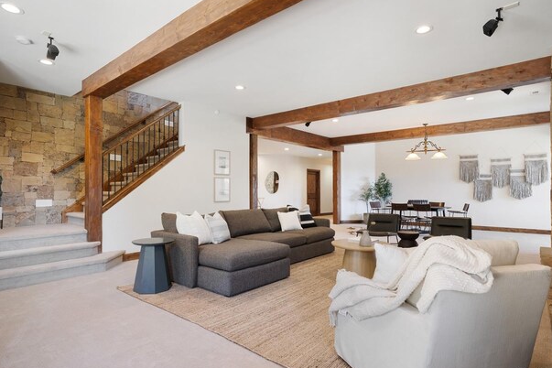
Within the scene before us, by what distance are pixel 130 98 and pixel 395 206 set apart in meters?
7.08

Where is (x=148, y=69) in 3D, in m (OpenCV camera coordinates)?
(-1.48, -1.33, 3.64)

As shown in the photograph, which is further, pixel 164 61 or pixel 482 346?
pixel 164 61

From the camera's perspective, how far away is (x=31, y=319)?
9.09 feet

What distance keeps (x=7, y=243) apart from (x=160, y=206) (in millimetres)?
2105

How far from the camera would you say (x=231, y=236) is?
4.53 meters

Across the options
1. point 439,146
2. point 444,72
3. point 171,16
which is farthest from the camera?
point 439,146

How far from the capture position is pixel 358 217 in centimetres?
1105

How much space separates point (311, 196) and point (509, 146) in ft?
23.2

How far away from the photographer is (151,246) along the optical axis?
11.5 feet

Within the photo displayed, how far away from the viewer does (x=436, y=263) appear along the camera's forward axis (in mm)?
1424

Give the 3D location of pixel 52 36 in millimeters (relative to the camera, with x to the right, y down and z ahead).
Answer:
(-2425, -1604, 3412)

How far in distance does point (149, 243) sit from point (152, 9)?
92.4 inches

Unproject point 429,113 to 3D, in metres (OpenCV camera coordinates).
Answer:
(3.24, -1.49, 6.53)

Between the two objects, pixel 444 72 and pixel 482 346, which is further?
pixel 444 72

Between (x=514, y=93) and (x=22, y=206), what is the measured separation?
8.54 metres

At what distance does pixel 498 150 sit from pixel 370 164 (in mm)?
3823

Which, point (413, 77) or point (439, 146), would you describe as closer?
point (413, 77)

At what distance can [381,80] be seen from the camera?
469 cm

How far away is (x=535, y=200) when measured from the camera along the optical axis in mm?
8348

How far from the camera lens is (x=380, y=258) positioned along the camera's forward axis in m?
1.88

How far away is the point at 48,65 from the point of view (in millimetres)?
4286

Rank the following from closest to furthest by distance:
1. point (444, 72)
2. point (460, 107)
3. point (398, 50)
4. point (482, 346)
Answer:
point (482, 346) < point (398, 50) < point (444, 72) < point (460, 107)
